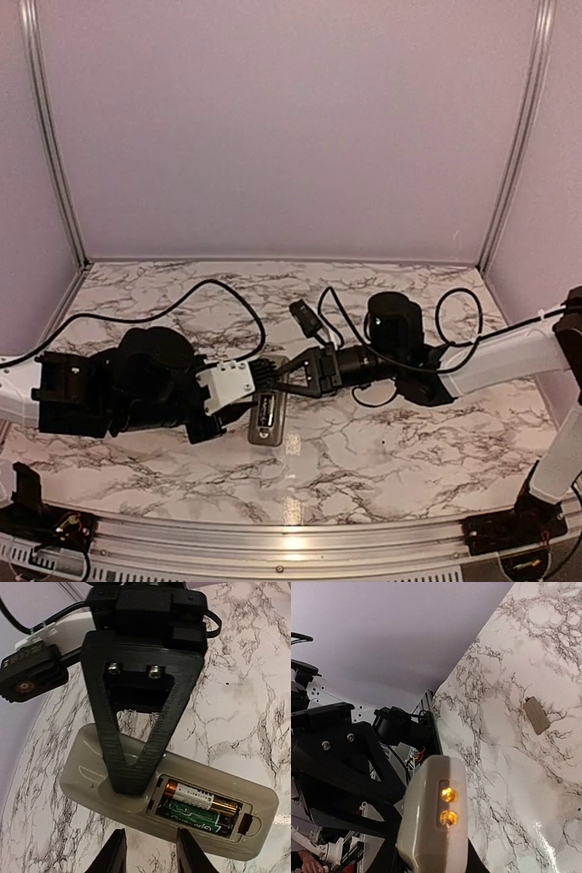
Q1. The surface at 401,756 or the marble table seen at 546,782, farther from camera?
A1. the surface at 401,756

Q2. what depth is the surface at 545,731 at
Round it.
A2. The depth is 0.25 m.

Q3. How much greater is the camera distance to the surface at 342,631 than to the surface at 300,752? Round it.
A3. Around 0.42 m deeper.

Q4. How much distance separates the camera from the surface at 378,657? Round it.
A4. The depth is 0.60 m.

